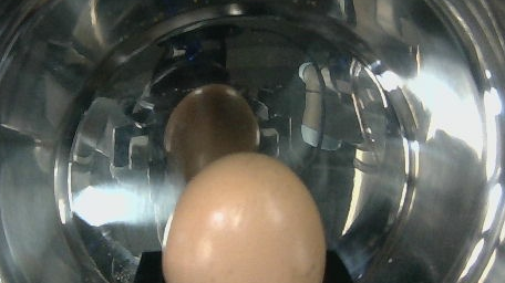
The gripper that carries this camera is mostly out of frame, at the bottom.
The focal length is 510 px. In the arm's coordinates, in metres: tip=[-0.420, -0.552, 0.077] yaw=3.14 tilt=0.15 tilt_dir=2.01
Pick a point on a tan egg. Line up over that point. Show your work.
Tan egg: at (245, 240)
Where the gripper would land: (237, 281)
Error right in the picture ≈ -0.001 m
Error up in the picture ≈ 0.029 m
Picture right, in the arm's axes = (cos(yaw), sin(yaw)) = (cos(3.14), sin(3.14)) = (-1.000, 0.002)
Picture up, in the arm's axes = (-sin(yaw), cos(yaw)) = (-0.002, -1.000)
Move = error right * picture right + error up * picture up = -0.001 * (-1.000, 0.002) + 0.029 * (-0.002, -1.000) = (0.001, -0.029) m
Target = tip + move = (-0.420, -0.552) + (0.001, -0.029) = (-0.419, -0.581) m
Distance to move = sqrt(0.001^2 + (-0.029)^2) = 0.029 m
Already lined up (within 0.02 m)? 0.029 >= 0.02, so no
